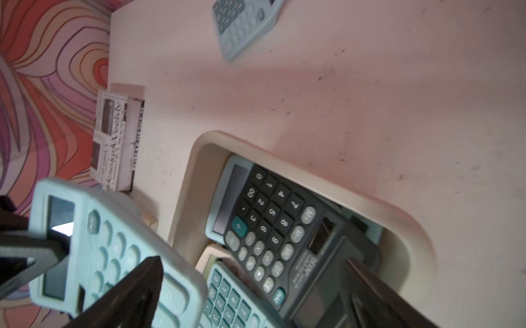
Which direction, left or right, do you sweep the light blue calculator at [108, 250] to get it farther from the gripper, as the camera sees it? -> left
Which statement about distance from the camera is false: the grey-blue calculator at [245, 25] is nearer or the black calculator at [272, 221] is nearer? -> the grey-blue calculator is nearer
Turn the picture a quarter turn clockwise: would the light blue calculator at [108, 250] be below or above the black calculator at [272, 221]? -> above
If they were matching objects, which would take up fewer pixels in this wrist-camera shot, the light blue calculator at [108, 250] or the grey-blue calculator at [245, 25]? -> the grey-blue calculator
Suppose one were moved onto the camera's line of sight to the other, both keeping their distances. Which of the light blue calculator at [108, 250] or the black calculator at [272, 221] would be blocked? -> the black calculator
